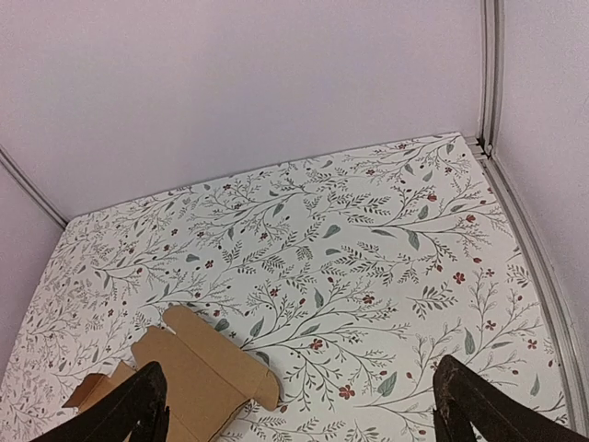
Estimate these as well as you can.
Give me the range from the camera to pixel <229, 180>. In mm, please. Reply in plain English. Roughly 668mm from the viewpoint.
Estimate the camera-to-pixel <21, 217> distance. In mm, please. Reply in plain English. Approximately 693mm.
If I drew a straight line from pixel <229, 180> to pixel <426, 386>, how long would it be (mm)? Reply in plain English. roughly 542mm
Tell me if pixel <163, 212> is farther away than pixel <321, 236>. Yes
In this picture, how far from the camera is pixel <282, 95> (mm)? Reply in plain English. The depth is 537mm.
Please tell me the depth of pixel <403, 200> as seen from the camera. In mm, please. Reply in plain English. It's 493mm away.
